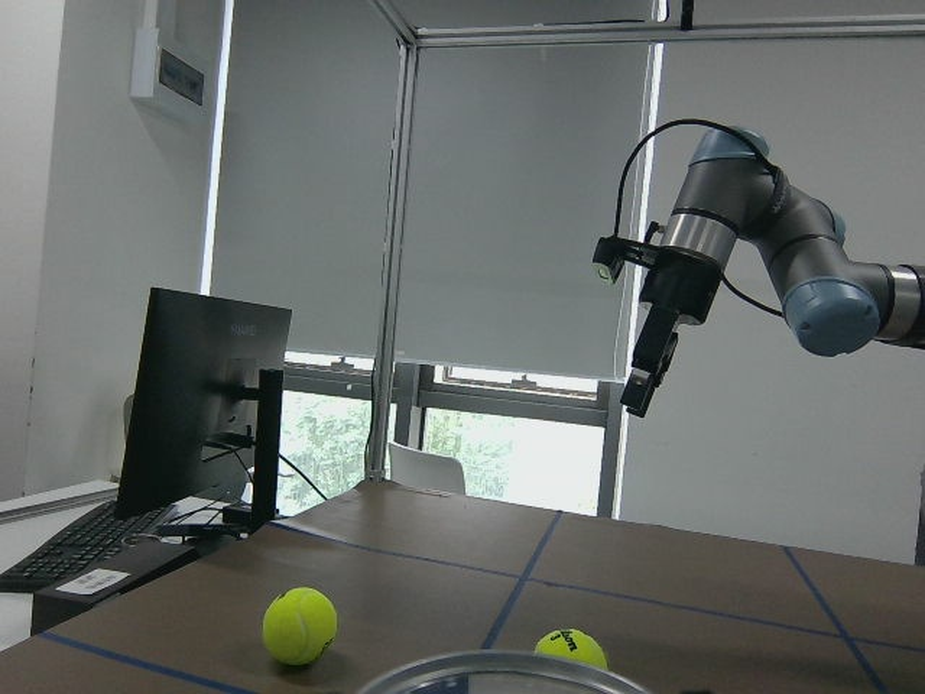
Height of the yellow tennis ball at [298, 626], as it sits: 6.2 cm
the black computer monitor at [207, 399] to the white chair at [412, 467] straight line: 114.1 cm
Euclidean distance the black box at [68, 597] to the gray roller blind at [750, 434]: 208.4 cm
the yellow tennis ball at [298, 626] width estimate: 6.7 cm
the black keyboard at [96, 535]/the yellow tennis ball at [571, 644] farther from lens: The black keyboard
